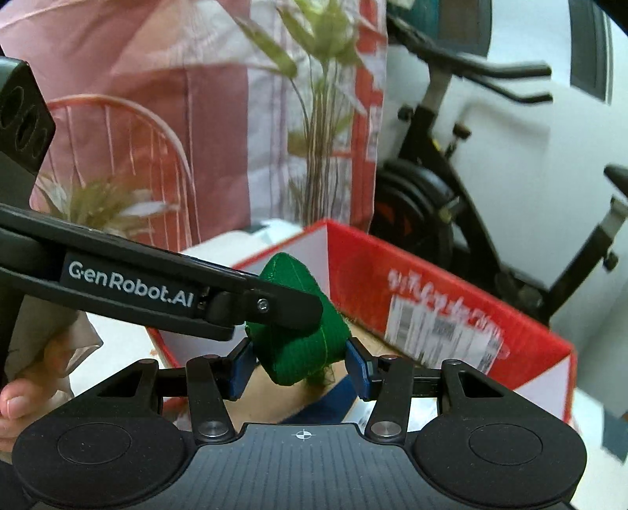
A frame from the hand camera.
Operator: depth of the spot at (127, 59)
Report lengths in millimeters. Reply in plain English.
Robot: Relative to the camera, the spot at (127, 59) sits at a depth of 254 mm.
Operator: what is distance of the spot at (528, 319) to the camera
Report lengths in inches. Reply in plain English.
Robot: The depth of the spot at (528, 319) is 7.9 in.
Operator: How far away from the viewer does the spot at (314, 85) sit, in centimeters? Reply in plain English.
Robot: The spot at (314, 85) is at a depth of 48.3 cm.
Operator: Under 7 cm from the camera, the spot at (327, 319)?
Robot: no
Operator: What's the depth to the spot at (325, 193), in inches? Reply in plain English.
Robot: From the lens, the spot at (325, 193) is about 25.8 in away.
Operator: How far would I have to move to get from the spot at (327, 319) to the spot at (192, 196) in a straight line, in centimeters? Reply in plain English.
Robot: The vector from the spot at (327, 319) to the spot at (192, 196) has a length of 38.9 cm.
